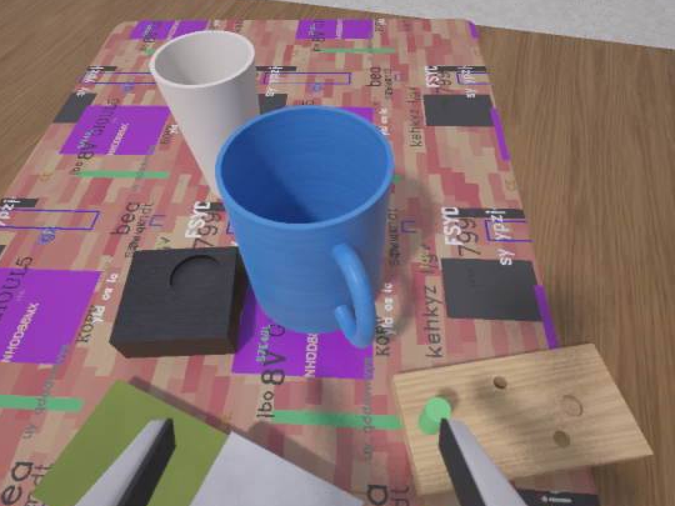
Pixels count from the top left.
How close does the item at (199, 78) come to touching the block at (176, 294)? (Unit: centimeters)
6
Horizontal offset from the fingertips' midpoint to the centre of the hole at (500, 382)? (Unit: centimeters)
11
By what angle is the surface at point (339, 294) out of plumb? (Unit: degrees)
0
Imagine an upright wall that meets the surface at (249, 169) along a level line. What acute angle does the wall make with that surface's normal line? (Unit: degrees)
90
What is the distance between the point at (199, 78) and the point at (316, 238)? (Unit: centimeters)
19
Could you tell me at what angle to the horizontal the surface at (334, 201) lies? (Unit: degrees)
90
